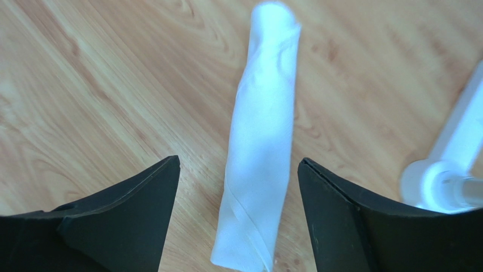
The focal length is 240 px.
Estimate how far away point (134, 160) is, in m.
0.231
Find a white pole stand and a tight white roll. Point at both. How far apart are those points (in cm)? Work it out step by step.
White pole stand: at (441, 189), depth ≈ 22.2 cm
Tight white roll: at (257, 171), depth ≈ 20.3 cm
Gap in the image plane ≈ 17.2 cm
Depth gap = 22.2 - 20.3 = 1.9 cm
Total distance = √(gap in the image plane² + depth gap²) = √(17.2² + 1.9²) = 17.3 cm
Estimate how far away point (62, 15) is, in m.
0.247
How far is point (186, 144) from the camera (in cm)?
23.8
